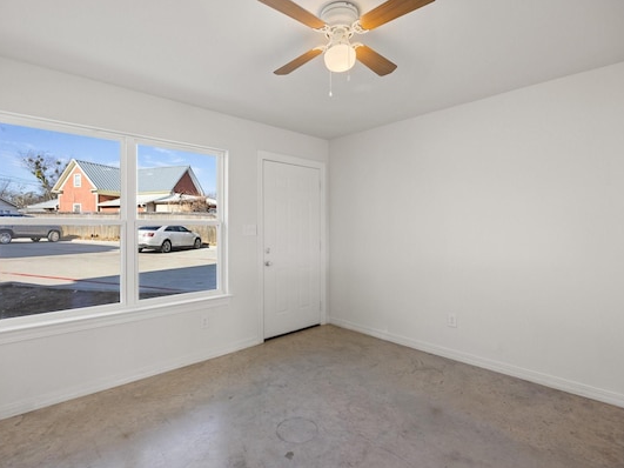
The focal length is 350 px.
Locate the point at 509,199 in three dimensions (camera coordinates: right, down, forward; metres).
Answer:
(1.75, -0.31, 3.11)

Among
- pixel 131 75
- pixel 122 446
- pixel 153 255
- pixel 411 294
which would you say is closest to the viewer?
pixel 122 446

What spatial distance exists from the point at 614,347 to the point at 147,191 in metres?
4.00

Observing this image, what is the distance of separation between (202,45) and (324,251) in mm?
2951

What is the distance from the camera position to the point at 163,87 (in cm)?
291

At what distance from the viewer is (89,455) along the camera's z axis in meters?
2.00

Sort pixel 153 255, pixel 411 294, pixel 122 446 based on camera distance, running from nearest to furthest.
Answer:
pixel 122 446 < pixel 153 255 < pixel 411 294

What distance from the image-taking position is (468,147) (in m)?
3.36

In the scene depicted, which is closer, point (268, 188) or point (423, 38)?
point (423, 38)

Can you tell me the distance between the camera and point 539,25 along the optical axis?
6.84ft

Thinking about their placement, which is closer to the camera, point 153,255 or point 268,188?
point 153,255

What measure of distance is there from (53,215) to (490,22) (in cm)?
333

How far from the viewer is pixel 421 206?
3733mm

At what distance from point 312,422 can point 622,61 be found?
11.2ft

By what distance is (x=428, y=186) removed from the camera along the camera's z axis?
3.67 metres

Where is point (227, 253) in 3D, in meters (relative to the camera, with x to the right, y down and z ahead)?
(-0.90, 0.20, 3.64)

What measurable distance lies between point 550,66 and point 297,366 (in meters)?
3.22

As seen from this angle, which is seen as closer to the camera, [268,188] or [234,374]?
[234,374]

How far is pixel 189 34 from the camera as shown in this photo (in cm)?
213

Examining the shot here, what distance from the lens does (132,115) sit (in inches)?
117

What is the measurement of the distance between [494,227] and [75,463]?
3.54 metres

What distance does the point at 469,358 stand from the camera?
3376 mm

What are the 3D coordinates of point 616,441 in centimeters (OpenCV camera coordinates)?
(187, 128, 219)
